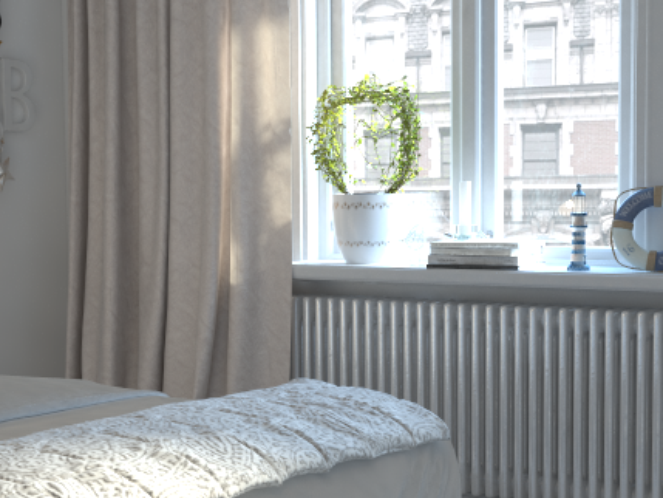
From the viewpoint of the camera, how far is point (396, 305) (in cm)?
399

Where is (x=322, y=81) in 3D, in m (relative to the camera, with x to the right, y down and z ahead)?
(-0.03, -0.53, 4.34)

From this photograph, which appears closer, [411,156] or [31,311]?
[411,156]

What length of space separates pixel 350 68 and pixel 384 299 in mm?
784

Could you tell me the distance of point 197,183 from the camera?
422cm

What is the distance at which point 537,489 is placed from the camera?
379cm

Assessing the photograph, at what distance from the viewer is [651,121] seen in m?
3.69

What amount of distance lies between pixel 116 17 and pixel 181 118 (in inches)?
16.0

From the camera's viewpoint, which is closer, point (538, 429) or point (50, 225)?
point (538, 429)

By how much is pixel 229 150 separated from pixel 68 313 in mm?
771

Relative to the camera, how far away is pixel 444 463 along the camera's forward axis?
259cm

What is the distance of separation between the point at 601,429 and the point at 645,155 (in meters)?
0.74

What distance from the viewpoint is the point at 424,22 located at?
4.20m

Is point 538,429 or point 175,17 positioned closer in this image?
point 538,429

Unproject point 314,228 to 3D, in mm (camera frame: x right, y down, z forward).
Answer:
(-55, -65, 4343)

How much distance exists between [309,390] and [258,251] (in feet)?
4.95

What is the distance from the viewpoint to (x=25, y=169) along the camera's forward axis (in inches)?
184

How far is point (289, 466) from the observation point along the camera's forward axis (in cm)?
215

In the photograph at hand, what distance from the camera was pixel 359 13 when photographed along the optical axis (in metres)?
4.32

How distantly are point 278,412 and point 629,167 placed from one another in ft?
5.92

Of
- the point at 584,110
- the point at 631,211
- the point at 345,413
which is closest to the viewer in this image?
the point at 345,413

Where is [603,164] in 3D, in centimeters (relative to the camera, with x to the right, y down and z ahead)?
(77, -24, 392)

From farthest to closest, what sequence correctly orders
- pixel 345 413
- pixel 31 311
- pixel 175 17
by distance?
pixel 31 311, pixel 175 17, pixel 345 413
